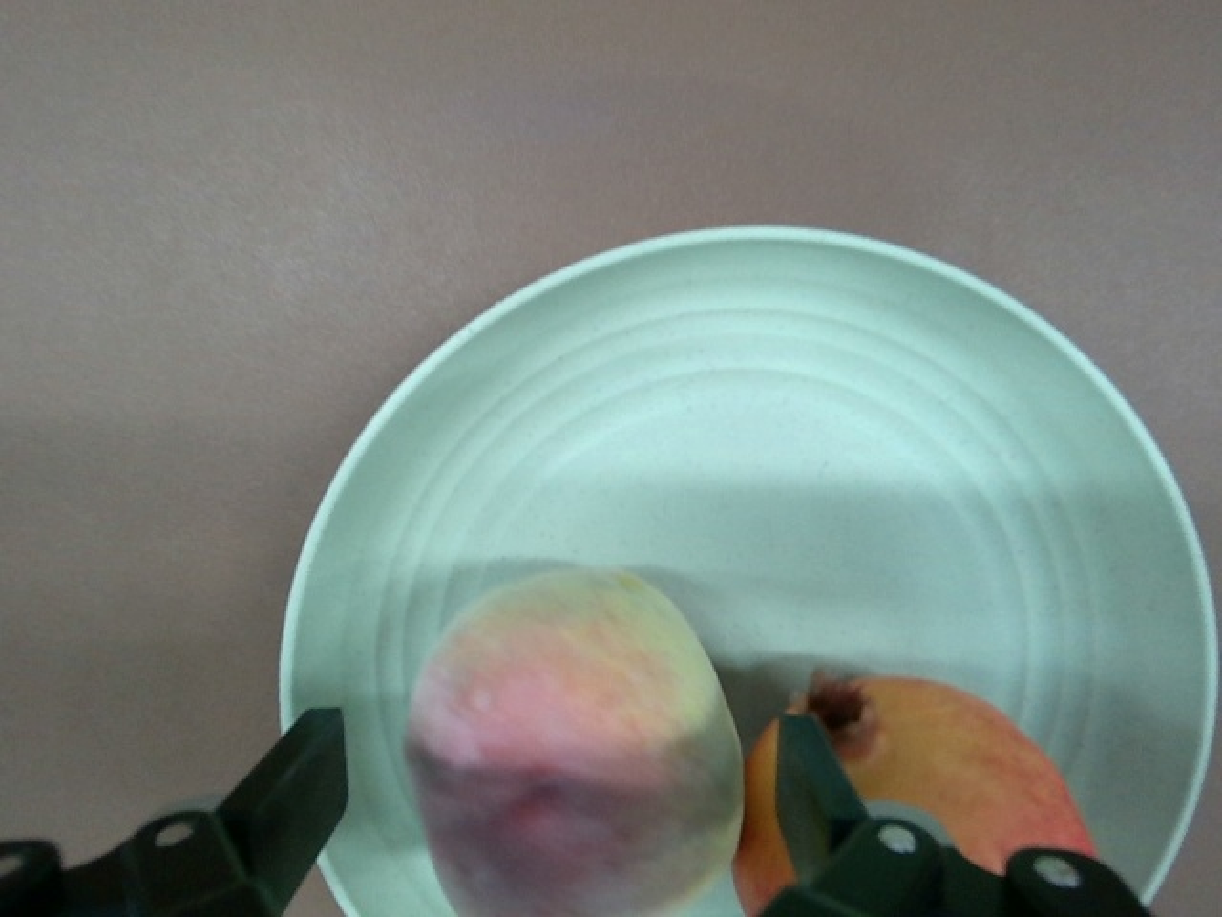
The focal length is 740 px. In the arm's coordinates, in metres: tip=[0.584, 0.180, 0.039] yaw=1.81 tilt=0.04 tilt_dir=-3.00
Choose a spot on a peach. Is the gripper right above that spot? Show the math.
Peach: at (575, 753)
Where the gripper would land: (567, 730)
Error right in the picture ≈ 0.003 m
Error up in the picture ≈ 0.008 m (measured parallel to the ground, though from here the point appears below the landing spot)
Picture right, in the arm's axes = (cos(yaw), sin(yaw)) = (cos(1.81), sin(1.81)) = (-0.237, 0.972)
Picture up, in the arm's axes = (-sin(yaw), cos(yaw)) = (-0.972, -0.237)
Move = error right × picture right + error up × picture up = 0.003 × (-0.237, 0.972) + 0.008 × (-0.972, -0.237) = (-0.008, 0.001) m
Goal = tip + move = (0.584, 0.180) + (-0.008, 0.001) = (0.576, 0.181) m
Distance to move = √((-0.008)² + 0.001²) = 0.008 m
Lined up (within 0.02 m)? 0.008 < 0.02, so yes
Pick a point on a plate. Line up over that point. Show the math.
Plate: at (842, 447)
Where the gripper would land: (567, 730)
Error right in the picture ≈ 0.071 m
Error up in the picture ≈ 0.060 m
Picture right, in the arm's axes = (cos(yaw), sin(yaw)) = (cos(1.81), sin(1.81)) = (-0.237, 0.972)
Picture up, in the arm's axes = (-sin(yaw), cos(yaw)) = (-0.972, -0.237)
Move = error right × picture right + error up × picture up = 0.071 × (-0.237, 0.972) + 0.060 × (-0.972, -0.237) = (-0.075, 0.055) m
Goal = tip + move = (0.584, 0.180) + (-0.075, 0.055) = (0.509, 0.235) m
Distance to move = √((-0.075)² + 0.055²) = 0.093 m
Lined up to begin with (within 0.02 m)? 0.093 ≥ 0.02, so no
